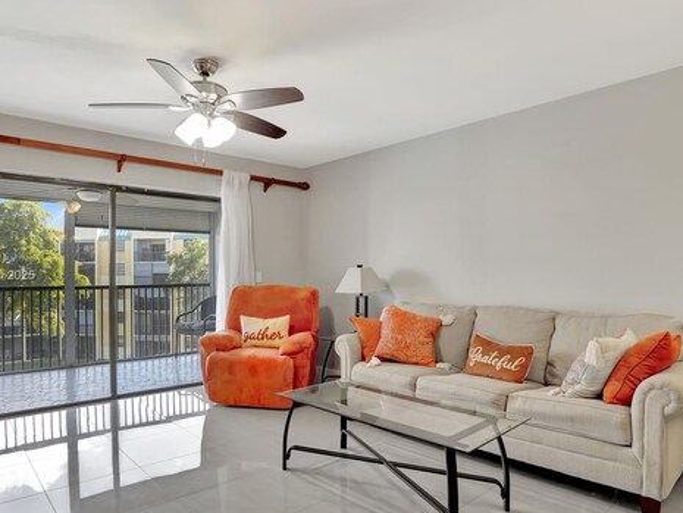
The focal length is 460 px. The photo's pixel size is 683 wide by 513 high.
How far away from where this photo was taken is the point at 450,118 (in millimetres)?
3860

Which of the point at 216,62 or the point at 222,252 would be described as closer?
the point at 216,62

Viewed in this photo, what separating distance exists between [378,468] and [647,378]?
1.51 m

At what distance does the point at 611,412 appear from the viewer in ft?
7.70

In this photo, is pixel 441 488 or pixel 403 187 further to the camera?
pixel 403 187

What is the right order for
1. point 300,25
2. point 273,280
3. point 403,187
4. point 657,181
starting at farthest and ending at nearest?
1. point 273,280
2. point 403,187
3. point 657,181
4. point 300,25

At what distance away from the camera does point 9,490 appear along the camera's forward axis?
7.75 feet

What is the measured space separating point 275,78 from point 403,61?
2.71 feet

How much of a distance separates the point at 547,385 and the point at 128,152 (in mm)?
3982

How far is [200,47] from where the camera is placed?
102 inches

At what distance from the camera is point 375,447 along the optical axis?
308 cm

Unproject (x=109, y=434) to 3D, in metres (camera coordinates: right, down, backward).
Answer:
(-1.70, 1.30, -3.24)

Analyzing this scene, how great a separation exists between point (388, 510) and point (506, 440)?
876 millimetres

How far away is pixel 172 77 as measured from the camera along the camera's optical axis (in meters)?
2.34

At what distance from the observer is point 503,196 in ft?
12.4

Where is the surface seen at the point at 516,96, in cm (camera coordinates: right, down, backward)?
(124, -114, -342)

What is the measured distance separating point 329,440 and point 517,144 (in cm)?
266

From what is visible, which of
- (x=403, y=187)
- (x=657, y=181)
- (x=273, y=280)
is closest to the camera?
(x=657, y=181)

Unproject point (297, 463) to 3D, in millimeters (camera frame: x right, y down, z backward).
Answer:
(-274, 1279, -2777)

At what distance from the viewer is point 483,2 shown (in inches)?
88.7

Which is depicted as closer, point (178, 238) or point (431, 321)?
point (431, 321)

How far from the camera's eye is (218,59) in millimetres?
2721

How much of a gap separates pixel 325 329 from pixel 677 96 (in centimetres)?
365
